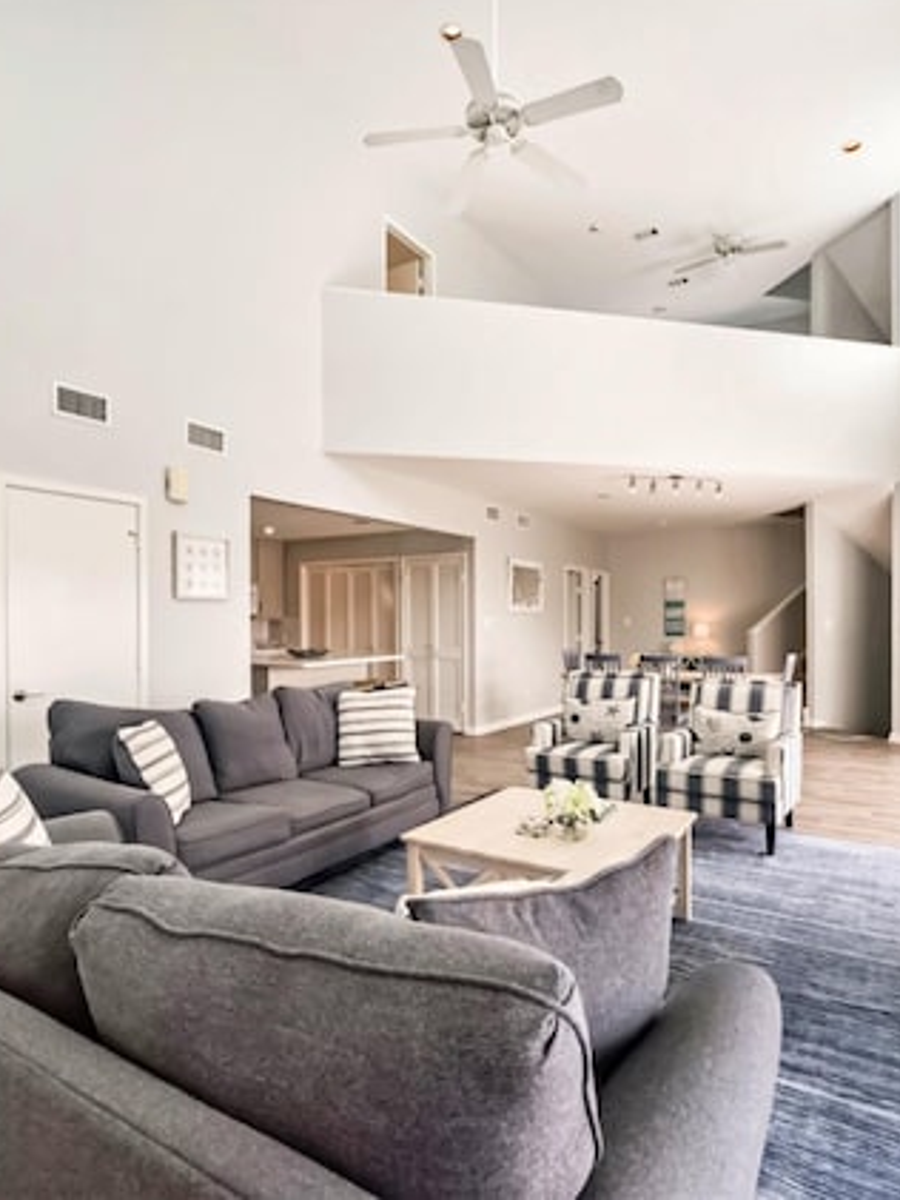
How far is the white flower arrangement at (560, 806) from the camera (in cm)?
297.9
